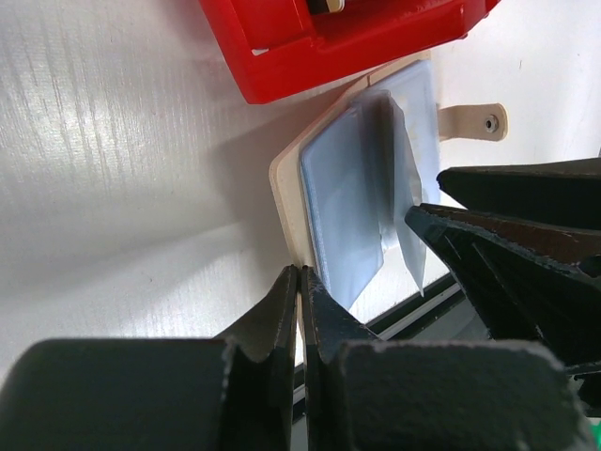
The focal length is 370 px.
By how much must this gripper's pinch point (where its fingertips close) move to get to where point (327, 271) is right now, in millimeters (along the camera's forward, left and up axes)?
(8, -14, 0)

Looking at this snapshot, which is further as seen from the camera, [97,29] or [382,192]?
[382,192]

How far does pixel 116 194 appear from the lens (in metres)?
0.127

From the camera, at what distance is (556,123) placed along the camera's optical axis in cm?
41.6

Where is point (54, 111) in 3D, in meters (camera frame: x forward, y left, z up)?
(0.109, 0.072, 0.036)

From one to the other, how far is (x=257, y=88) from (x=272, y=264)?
0.093 m

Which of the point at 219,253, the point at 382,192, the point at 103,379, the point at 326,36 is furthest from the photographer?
the point at 382,192

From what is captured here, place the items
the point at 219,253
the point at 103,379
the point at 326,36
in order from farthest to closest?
the point at 219,253
the point at 326,36
the point at 103,379

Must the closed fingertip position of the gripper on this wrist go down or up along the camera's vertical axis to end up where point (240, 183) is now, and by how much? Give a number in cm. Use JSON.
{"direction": "up", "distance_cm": 3.8}

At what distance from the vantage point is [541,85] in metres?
0.354

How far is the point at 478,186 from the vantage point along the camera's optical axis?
6.36 inches

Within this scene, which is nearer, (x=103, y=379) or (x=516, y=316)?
(x=103, y=379)

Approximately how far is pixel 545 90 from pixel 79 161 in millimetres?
423

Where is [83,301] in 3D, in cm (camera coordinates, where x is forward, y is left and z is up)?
(12.9, 7.5, -2.4)

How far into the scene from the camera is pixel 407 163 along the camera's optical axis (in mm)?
179

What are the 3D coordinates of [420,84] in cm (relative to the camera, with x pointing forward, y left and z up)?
(21.0, -7.1, 8.5)

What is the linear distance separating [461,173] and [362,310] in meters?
0.118

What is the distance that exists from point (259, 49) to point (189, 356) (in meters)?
0.100

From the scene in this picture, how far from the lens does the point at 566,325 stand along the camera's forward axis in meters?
0.125

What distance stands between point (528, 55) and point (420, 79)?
18.4 centimetres

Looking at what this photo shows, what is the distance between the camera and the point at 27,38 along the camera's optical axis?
101mm

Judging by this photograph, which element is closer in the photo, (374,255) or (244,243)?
(244,243)

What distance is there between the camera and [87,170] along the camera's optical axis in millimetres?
119

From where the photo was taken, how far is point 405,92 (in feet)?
0.665

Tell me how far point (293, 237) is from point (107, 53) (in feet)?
0.277

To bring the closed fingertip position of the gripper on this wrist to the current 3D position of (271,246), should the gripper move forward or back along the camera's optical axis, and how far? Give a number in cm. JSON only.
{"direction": "forward", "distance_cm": 3.2}

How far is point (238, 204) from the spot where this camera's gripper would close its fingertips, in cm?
4.0
